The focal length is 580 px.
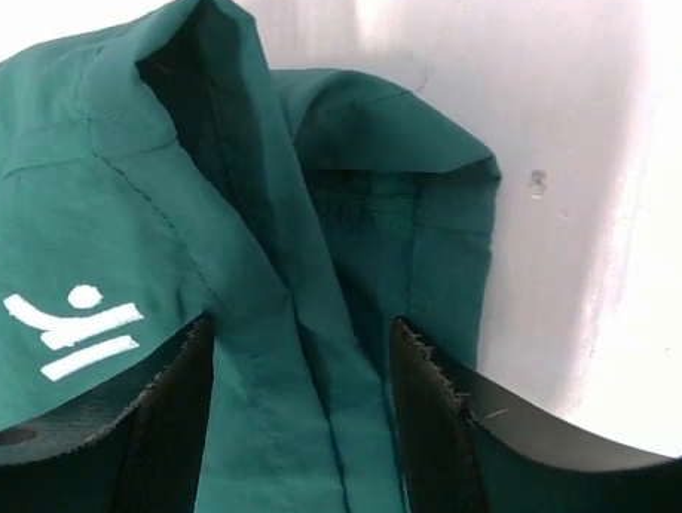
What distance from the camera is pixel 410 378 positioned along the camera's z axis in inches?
4.65

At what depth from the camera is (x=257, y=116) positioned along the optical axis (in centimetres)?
12.9

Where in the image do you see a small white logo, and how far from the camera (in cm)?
(72, 330), 13.6 cm

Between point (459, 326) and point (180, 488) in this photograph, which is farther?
point (459, 326)

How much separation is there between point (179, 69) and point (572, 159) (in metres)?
0.10

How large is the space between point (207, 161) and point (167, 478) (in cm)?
7.2

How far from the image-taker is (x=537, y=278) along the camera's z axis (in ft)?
0.51

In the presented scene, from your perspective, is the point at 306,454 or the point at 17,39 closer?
the point at 306,454

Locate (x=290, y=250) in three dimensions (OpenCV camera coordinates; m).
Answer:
(-0.012, -0.002, 0.136)

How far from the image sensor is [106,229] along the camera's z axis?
0.422 feet

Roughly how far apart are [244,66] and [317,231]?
0.133ft

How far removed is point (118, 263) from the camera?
0.13 m

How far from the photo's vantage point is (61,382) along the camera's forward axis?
0.14 meters

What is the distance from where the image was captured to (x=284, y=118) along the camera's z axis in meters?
0.13

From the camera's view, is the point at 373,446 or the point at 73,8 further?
the point at 73,8

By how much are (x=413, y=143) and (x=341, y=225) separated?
2.8cm

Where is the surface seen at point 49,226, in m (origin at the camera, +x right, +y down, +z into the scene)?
(-0.069, -0.008, 0.131)

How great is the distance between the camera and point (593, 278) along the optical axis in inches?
5.91
